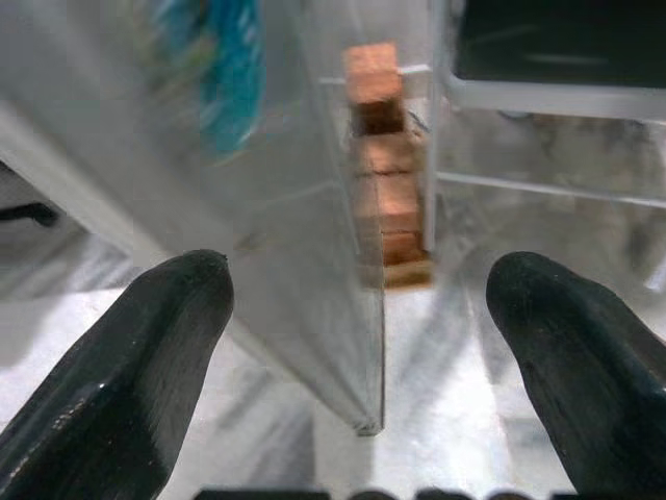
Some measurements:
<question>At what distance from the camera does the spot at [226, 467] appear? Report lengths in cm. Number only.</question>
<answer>74.8</answer>
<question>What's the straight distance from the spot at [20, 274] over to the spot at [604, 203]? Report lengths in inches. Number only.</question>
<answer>54.6</answer>
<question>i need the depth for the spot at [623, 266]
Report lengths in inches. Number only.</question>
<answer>31.9</answer>
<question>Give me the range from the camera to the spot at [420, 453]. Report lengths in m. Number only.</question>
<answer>0.700</answer>
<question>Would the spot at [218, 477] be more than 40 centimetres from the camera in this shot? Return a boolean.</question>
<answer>true</answer>
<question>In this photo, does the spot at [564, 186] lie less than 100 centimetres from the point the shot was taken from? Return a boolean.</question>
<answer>true</answer>
